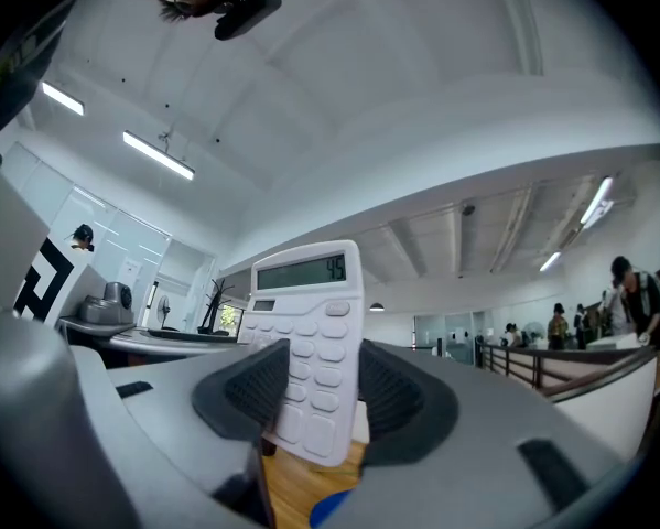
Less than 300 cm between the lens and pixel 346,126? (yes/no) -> yes
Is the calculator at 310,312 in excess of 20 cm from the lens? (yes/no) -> no
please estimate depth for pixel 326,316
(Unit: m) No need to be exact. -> 0.11 m
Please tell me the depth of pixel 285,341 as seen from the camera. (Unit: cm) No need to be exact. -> 10 cm
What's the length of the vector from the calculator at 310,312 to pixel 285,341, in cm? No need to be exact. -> 3 cm
